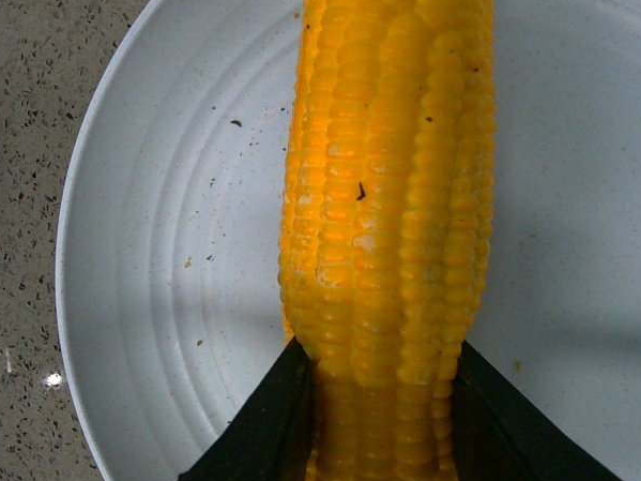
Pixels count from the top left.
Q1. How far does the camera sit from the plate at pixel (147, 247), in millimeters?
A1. 130mm.

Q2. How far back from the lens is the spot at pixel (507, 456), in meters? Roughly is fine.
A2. 0.07m.

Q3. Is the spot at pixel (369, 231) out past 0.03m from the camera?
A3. Yes.

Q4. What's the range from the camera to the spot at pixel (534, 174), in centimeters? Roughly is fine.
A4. 12cm.

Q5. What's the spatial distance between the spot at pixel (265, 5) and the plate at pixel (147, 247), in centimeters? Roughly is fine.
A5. 8cm.

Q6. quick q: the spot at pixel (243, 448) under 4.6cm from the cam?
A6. No.

